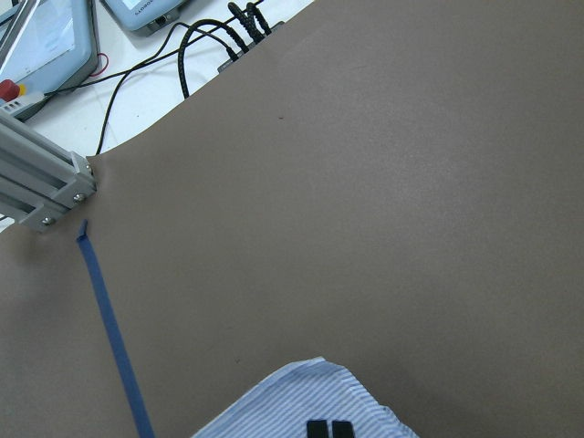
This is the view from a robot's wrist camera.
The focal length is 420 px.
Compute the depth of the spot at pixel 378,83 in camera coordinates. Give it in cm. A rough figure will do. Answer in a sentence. The spot at pixel 378,83 appears at a camera distance of 30 cm.
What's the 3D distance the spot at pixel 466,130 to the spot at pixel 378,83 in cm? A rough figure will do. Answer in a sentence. The distance separating the spot at pixel 466,130 and the spot at pixel 378,83 is roughly 7 cm.
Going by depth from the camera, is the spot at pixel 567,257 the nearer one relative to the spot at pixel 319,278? yes
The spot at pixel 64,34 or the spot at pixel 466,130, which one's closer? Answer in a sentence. Checking the spot at pixel 466,130 against the spot at pixel 64,34, the one with less depth is the spot at pixel 466,130.
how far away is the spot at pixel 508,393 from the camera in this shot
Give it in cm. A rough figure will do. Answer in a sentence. As far as I can tell, the spot at pixel 508,393 is 21 cm from the camera.
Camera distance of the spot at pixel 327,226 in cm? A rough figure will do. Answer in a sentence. The spot at pixel 327,226 is at a depth of 28 cm.
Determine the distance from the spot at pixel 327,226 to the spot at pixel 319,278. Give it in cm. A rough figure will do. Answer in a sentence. Taking depth into account, the spot at pixel 327,226 and the spot at pixel 319,278 are 3 cm apart.
